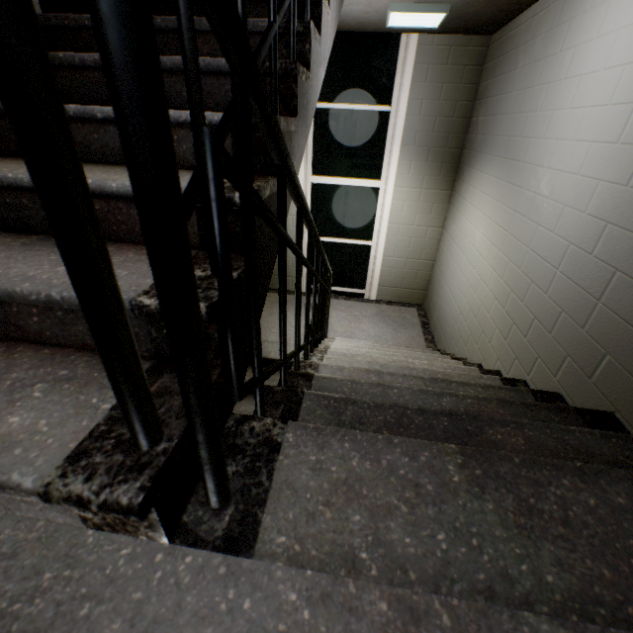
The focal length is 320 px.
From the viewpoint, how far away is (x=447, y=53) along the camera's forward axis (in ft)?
11.7

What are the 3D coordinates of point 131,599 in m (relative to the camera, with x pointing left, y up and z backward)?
(0.31, -0.47, -0.52)

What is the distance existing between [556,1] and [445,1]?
817 mm

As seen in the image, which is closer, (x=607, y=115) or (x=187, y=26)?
(x=187, y=26)

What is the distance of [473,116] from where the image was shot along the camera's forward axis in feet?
12.3

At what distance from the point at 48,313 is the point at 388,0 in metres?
3.48

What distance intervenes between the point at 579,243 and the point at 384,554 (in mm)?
1939

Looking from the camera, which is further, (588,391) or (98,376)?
(588,391)

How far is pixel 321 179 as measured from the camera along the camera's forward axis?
4578 mm

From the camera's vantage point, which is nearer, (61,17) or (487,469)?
(487,469)

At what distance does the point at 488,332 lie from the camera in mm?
2723

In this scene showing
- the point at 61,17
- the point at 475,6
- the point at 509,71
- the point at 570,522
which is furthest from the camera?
the point at 509,71

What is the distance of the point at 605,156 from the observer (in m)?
1.62

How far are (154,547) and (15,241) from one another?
0.93 m

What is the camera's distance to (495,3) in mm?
2590

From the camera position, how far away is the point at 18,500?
0.59 metres

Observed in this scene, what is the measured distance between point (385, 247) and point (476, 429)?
13.2 feet

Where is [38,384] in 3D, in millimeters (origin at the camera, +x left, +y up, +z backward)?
(602, -147, -685)

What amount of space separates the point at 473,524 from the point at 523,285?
6.81ft

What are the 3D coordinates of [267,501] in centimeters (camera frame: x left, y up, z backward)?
(10, -39, -67)

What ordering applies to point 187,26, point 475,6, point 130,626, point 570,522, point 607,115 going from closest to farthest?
point 130,626, point 187,26, point 570,522, point 607,115, point 475,6

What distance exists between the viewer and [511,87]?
110 inches

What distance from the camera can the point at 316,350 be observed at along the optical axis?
255cm
